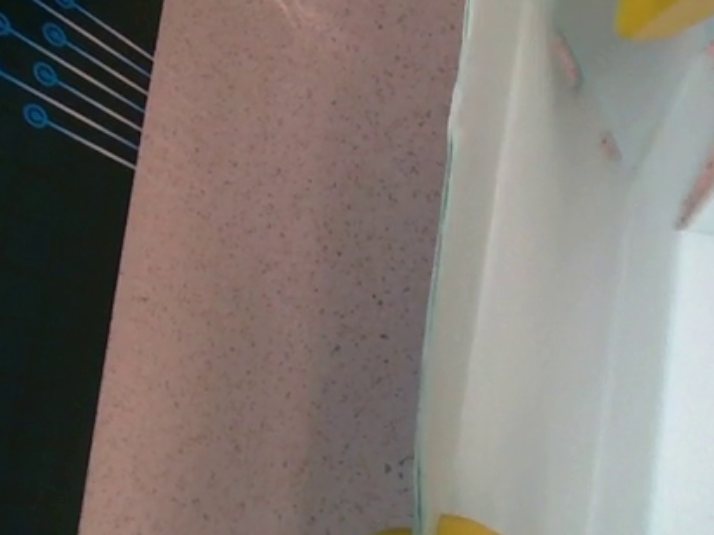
**What's the depth to the surface at (337, 435)? Reply in plain English.**
Relative to the camera, the surface at (337, 435) sits at a depth of 14.4 in.

**What's the depth to the surface at (402, 305)? Reply in plain English.**
Relative to the camera, the surface at (402, 305) sits at a depth of 14.6 in.

**What's the depth to the surface at (286, 23)? Reply in plain English.**
Relative to the camera, the surface at (286, 23) sits at a depth of 20.7 in.

**What's the depth to the surface at (555, 70)? Reply in plain English.**
Relative to the camera, the surface at (555, 70) sits at a depth of 5.7 in.

**What's the depth to the surface at (44, 12)? Reply in plain English.**
Relative to the camera, the surface at (44, 12) sits at a depth of 21.5 in.

